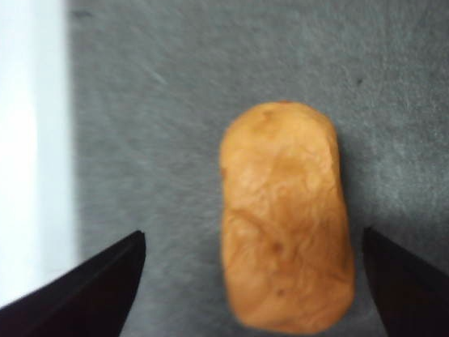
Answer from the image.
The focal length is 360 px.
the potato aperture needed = 4.6 cm.
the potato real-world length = 8.4 cm.
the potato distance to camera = 12.5 cm.
